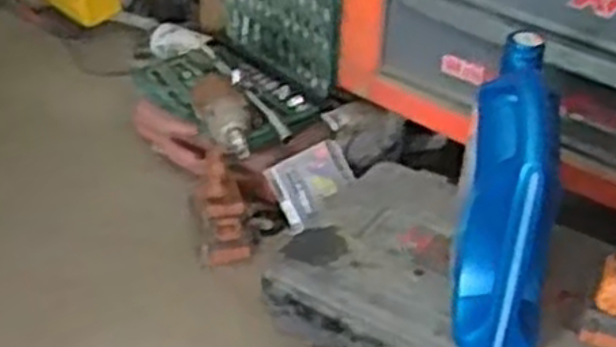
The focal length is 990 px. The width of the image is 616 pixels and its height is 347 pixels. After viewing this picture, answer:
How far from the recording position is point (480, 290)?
106.8 centimetres

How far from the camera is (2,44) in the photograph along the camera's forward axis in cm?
169.1

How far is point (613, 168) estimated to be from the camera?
1259mm

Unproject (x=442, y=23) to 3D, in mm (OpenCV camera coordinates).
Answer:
(181, -201, 1329)

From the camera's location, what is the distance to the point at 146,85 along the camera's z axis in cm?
155.1

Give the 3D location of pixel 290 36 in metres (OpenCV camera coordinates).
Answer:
(-0.027, -0.212, 1.526)

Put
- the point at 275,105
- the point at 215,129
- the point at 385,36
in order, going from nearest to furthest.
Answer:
the point at 215,129, the point at 385,36, the point at 275,105

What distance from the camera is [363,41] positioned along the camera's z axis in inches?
55.05

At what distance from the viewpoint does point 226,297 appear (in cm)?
131.6

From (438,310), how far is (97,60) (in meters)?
0.93

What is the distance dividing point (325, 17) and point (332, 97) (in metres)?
0.14

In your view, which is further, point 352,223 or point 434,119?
point 434,119

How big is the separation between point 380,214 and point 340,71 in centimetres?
28.5

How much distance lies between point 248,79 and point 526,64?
583 mm

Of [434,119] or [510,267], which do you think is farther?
[434,119]

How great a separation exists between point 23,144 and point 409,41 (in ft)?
1.90

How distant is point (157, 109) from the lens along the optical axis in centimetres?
150.1

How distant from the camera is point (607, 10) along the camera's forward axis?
1168 mm

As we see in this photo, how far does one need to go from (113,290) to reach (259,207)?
0.26 meters

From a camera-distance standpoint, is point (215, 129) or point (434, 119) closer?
point (215, 129)

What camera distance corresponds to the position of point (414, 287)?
3.919 ft

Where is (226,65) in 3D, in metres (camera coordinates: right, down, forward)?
(-0.129, -0.169, 1.562)

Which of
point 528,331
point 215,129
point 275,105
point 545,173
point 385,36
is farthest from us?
point 275,105
